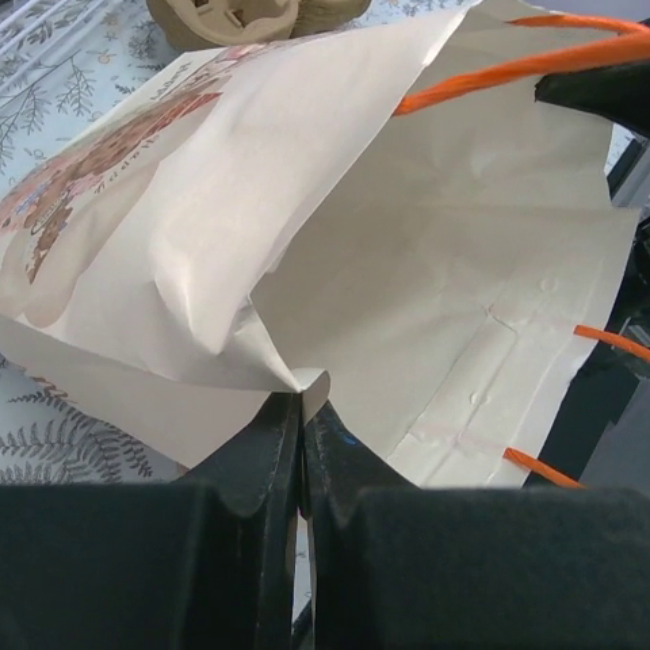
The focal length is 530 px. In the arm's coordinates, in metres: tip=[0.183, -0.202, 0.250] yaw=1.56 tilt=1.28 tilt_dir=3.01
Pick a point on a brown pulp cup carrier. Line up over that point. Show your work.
Brown pulp cup carrier: pixel (191, 23)
Spot straight below the gripper: (182, 478)
Gap right in the image ~ -0.032 m
Gap up in the image ~ 0.309 m
Image right, in the arm's axes = (cos(yaw), sin(yaw)) = (cos(1.56), sin(1.56)) = (0.011, 1.000)
Image up, in the arm's axes = (-sin(yaw), cos(yaw)) = (-1.000, 0.011)
Move = gap right * image right + gap up * image up = -0.032 * (0.011, 1.000) + 0.309 * (-1.000, 0.011) = (-0.309, -0.029) m
New position = tip + move = (0.183, -0.202) + (-0.309, -0.029) = (-0.126, -0.231) m
Length of the move = sqrt((-0.309)**2 + (-0.029)**2) = 0.310 m
Lined up already (within 0.02 m)? 0.310 >= 0.02, so no
